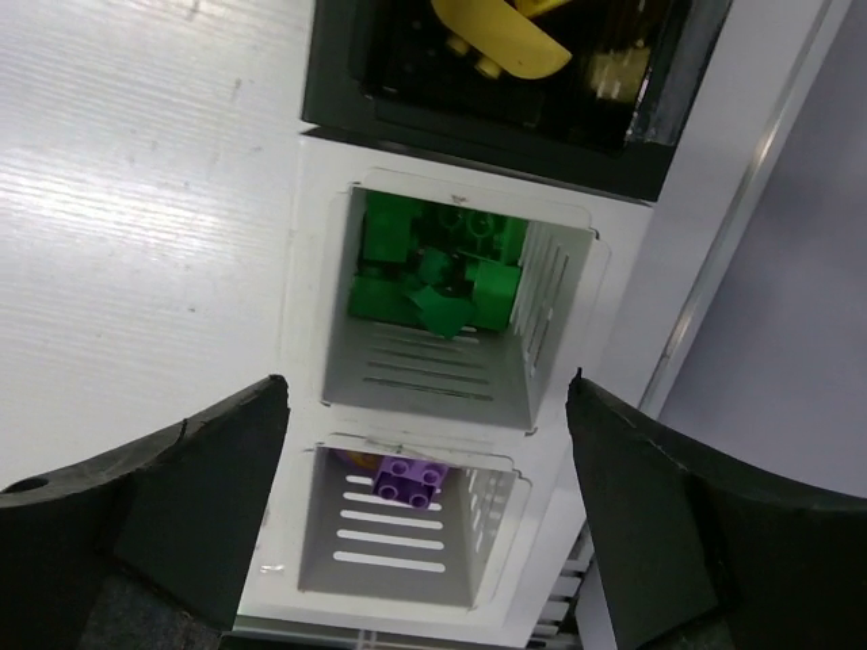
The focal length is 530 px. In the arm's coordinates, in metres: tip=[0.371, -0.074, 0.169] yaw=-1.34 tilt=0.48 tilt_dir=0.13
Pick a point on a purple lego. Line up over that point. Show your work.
Purple lego: pixel (411, 478)
Where the gripper would land: (423, 275)
Gap right in the picture ≈ -0.007 m
Gap up in the picture ≈ -0.097 m
Picture right, in the arm's axes = (cos(yaw), sin(yaw)) = (cos(-1.34), sin(-1.34)) = (0.229, -0.973)
Picture up, in the arm's axes = (-sin(yaw), cos(yaw)) = (0.973, 0.229)
Move = gap right × picture right + gap up × picture up = -0.007 × (0.229, -0.973) + (-0.097) × (0.973, 0.229) = (-0.096, -0.015) m
Target = tip + move = (0.371, -0.074) + (-0.096, -0.015) = (0.275, -0.089) m
Length of the move = √((-0.096)² + (-0.015)²) = 0.097 m
Lined up to begin with (within 0.02 m)? 0.097 ≥ 0.02, so no
